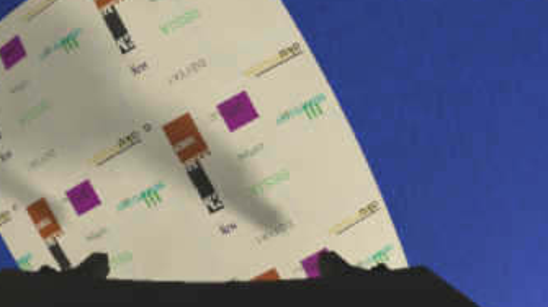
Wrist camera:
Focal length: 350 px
If I'm looking through this camera, how far away is the surface at (152, 51)? Reply in plain English.
I'd say 166 millimetres.
Any idea how far the surface at (20, 266) is from the surface at (143, 167)? Reply in plain English.
Best guess: 105 millimetres.
Tell me the distance from the viewpoint to the surface at (331, 100). Reply in plain English.
Somewhere near 182 millimetres.
i need the depth for the surface at (270, 224)
Reply in plain English.
It's about 183 millimetres away.
How far apart are the surface at (125, 38) and the surface at (152, 51) in real space, point to point? Reply in plain English.
Close to 17 millimetres.
How far is the surface at (20, 266) from me, looking through this camera? Reply in plain English.
The camera is 164 millimetres from the surface at (20, 266).
